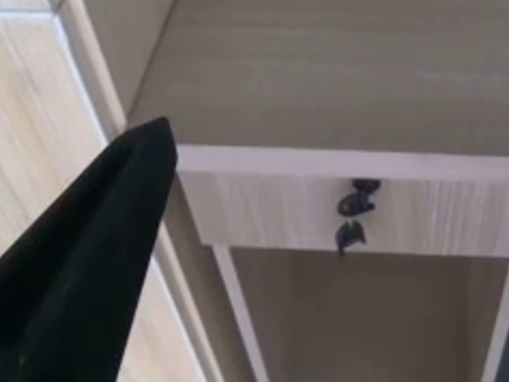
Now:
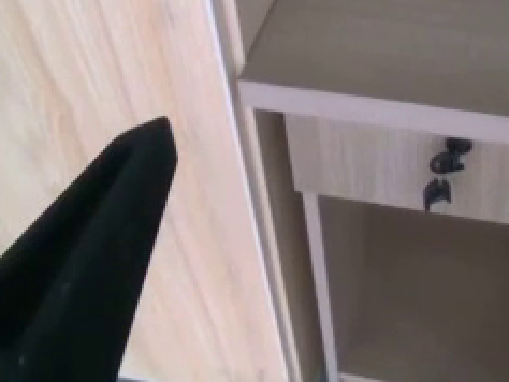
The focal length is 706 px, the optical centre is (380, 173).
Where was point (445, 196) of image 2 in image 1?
[358, 237]
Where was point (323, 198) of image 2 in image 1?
[234, 249]
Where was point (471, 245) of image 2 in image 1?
[402, 261]
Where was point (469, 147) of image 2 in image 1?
[377, 185]
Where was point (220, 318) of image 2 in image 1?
[144, 379]
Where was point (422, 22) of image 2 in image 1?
[315, 56]
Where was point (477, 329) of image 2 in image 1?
[417, 347]
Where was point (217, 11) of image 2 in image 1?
[86, 74]
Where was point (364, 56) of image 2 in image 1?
[256, 101]
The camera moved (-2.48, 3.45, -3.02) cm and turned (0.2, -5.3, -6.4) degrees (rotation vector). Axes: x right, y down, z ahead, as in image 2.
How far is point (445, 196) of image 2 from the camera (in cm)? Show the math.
Same point in image 1: (358, 237)
Lens distortion: small
Corrected for the turn = (358, 237) rotated by (-0.2, 5.3, 6.4) degrees = (416, 240)
Disparity in y = 240 - 196 = 44 px
Pixels from centre = 240 - 173 = 67 px
Depth = (focal length × move down - pixels from centre × move ahead) / disparity = (706 × 3.45 - 67 × (-3.02)) / 44 = (2435.7 - (-202.34)) / 44 = 2638.04 / 44 = 60.0 cm
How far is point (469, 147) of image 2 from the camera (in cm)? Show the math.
Same point in image 1: (377, 185)
Lens distortion: small
Corrected for the turn = (377, 185) rotated by (-0.2, 5.3, 6.4) degrees = (441, 191)
Disparity in y = 191 - 147 = 44 px
Pixels from centre = 191 - 173 = 18 px
Depth = (focal length × move down - pixels from centre × move ahead) / disparity = (706 × 3.45 - 18 × (-3.02)) / 44 = (2435.7 - (-54.36)) / 44 = 2490.06 / 44 = 56.6 cm
